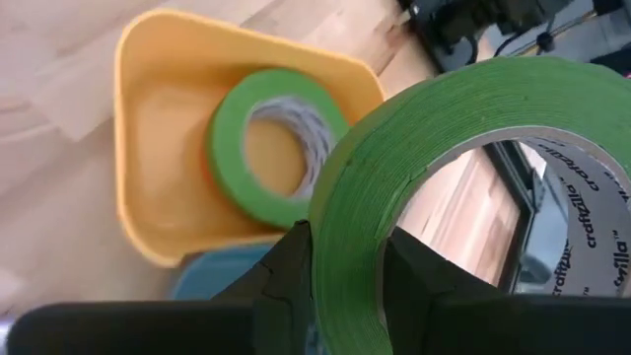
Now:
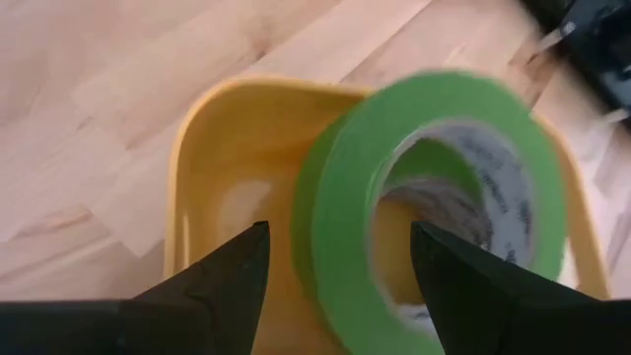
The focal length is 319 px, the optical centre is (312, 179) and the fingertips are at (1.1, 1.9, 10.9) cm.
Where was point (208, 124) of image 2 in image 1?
[140, 41]
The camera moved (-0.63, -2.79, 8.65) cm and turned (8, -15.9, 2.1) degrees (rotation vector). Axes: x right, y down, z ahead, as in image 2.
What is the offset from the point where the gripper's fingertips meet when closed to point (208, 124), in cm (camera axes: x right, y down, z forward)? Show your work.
Same point in image 1: (140, 41)
Lens distortion: small
With the camera's turn undone = (140, 41) rotated by (-8, 15.9, -2.1) degrees = (243, 106)
Shift in x = 243 − 208 = 35 px
Pixels from centre = 243 − 312 = -69 px
Depth = (focal length × move right − pixels from centre × move ahead) ÷ shift = (319 × (-0.63) − (-69) × 8.65) ÷ 35 = (-200.97 − (-596.85)) ÷ 35 = 395.88 ÷ 35 = 11.3 cm
Right of the camera = (x − centre x) × depth ÷ focal length = (208 − 312) × 11.3 ÷ 319 = -3.7 cm
Down from the camera = (y − centre y) × depth ÷ focal length = (124 − 179) × 11.3 ÷ 319 = -1.9 cm
Offset = (right, down, depth) − fingertips = (-3.7, -1.9, 11.3) − (1.1, 1.9, 10.9) = (-4.8, -3.8, 0.4) cm
Would closing now pinch that exact spot? no
